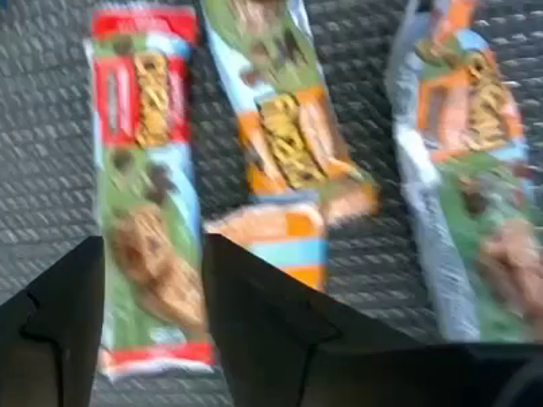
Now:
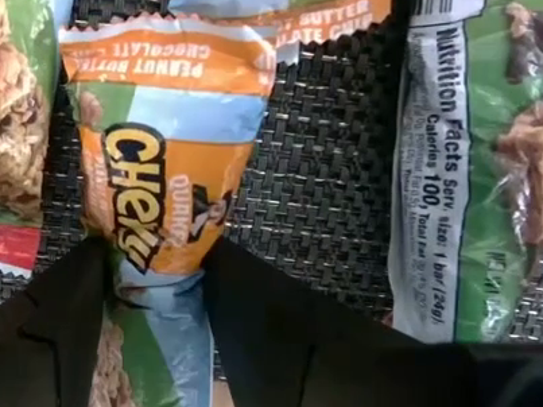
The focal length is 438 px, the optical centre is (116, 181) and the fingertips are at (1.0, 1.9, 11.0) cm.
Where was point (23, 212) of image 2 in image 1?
[196, 334]
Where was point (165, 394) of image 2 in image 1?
out of view
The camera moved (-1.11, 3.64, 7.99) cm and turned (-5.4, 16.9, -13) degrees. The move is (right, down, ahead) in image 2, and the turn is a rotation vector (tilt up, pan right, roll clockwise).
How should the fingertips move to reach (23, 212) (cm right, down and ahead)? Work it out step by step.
Same point in image 1: (196, 334)
Lens distortion: small
Without the rotation = (196, 334) rotated by (5.4, -16.9, 13) degrees = (35, 288)
Shift in y = 288 − 212 = 76 px
Pixels from centre = 288 − 181 = 107 px
Depth = (focal length × move down − pixels from centre × move ahead) ÷ shift = (438 × 3.64 − 107 × 7.99) ÷ 76 = (1594.32 − 854.93) ÷ 76 = 739.39 ÷ 76 = 9.7 cm
Right of the camera = (x − centre x) × depth ÷ focal length = (23 − 116) × 9.7 ÷ 438 = -2.1 cm
Down from the camera = (y − centre y) × depth ÷ focal length = (212 − 181) × 9.7 ÷ 438 = 0.7 cm
Offset = (right, down, depth) − fingertips = (-2.1, 0.7, 9.7) − (1.0, 1.9, 11.0) = (-3.1, -1.2, -1.3) cm
Is that point where the fingertips would close? maybe
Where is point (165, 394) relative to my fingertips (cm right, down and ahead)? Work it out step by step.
Same point in image 1: out of view, so can't triangulate
Depth by eye ≈ 9.8 cm
Right of the camera = (x − centre x) × depth ÷ focal length = (165 − 116) × 9.8 ÷ 438 = 1.1 cm
Down from the camera = (y − centre y) × depth ÷ focal length = (394 − 181) × 9.8 ÷ 438 = 4.8 cm
Offset = (right, down, depth) − fingertips = (1.1, 4.8, 9.8) − (1.0, 1.9, 11.0) = (0.1, 2.9, -1.2) cm
Is that point where the fingertips would close? no
